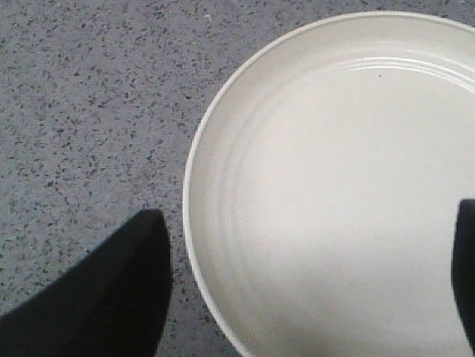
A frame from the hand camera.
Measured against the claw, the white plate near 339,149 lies right.
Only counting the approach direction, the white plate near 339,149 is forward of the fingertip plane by 16.1 cm.
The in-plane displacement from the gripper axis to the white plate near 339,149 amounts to 1.8 cm right and 5.9 cm down.
